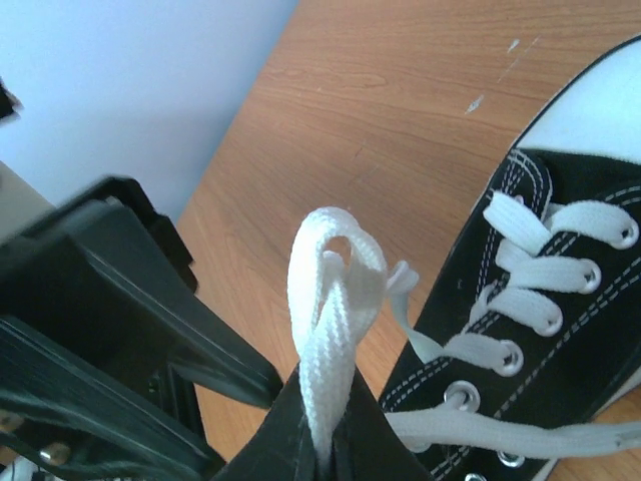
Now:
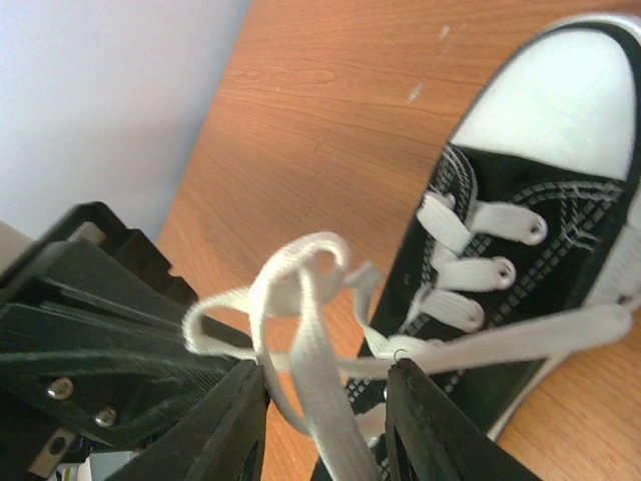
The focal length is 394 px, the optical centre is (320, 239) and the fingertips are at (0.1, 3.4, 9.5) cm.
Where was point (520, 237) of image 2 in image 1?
[609, 239]
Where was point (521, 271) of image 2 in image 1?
[606, 276]
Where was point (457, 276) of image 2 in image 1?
[534, 273]
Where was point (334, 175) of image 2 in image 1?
[374, 181]
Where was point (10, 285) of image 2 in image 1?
[42, 235]
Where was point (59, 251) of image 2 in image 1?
[100, 212]
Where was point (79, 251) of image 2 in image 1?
[119, 218]
